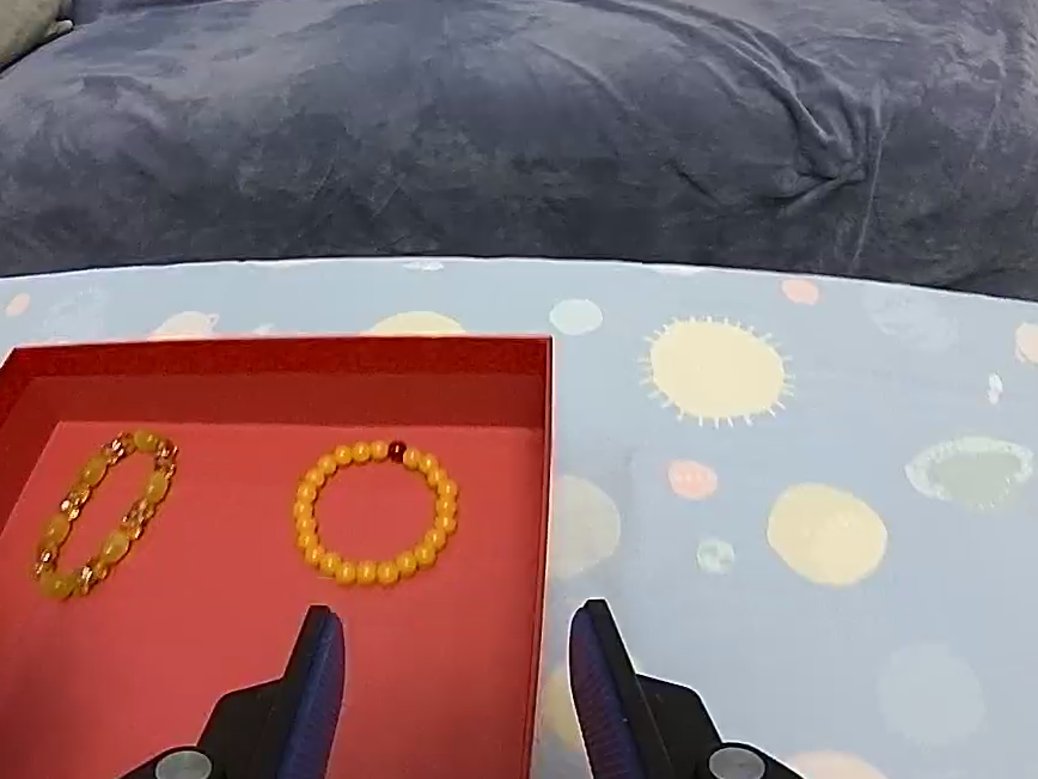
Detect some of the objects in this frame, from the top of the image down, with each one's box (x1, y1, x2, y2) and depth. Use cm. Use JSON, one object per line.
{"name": "gold bangle", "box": [33, 430, 177, 601], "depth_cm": 26.1}
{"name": "gold bangle", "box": [292, 440, 459, 586], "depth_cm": 28.2}

